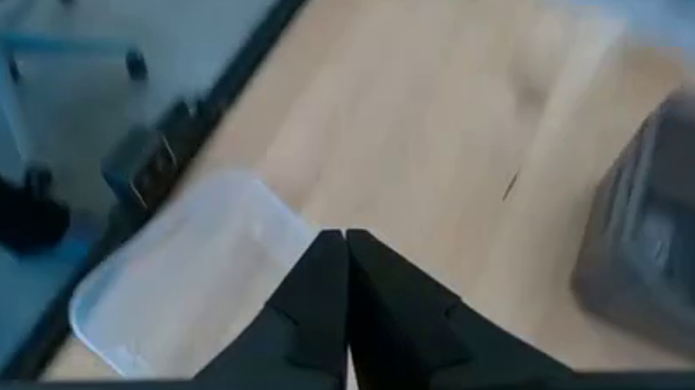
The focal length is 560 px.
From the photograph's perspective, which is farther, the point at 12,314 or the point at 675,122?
the point at 12,314

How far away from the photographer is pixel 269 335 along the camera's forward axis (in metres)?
0.07

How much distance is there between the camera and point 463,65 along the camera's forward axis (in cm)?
51.5

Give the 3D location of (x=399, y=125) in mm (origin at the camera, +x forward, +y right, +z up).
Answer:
(483, 43, 59)

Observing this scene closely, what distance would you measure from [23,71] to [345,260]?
1.79m

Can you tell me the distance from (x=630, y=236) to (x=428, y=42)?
25.4 cm

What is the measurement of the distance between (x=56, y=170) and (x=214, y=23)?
0.64 metres

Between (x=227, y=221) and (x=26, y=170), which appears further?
(x=26, y=170)

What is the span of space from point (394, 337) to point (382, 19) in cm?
49.8

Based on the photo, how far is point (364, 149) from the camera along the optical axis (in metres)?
0.47

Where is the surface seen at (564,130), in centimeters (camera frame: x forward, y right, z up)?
(48.9, 18.1, 5.5)

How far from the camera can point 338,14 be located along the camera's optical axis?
0.54 meters

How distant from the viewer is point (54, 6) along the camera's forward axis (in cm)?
168.3

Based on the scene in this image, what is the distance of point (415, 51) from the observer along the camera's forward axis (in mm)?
520

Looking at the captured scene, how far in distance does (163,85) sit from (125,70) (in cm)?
13.4

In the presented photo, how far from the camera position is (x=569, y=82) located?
513 mm

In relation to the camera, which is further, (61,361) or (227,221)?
(227,221)

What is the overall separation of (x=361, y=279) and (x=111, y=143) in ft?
4.99

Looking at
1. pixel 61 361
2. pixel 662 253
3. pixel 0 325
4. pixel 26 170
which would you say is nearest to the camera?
pixel 61 361

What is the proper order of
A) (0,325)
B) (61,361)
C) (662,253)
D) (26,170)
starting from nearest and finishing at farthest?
1. (61,361)
2. (662,253)
3. (0,325)
4. (26,170)

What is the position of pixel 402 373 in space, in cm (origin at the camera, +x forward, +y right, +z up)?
(7.3, 0.7, -2.2)

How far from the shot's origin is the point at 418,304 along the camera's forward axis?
0.251 ft

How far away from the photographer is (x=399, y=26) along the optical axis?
1.747ft
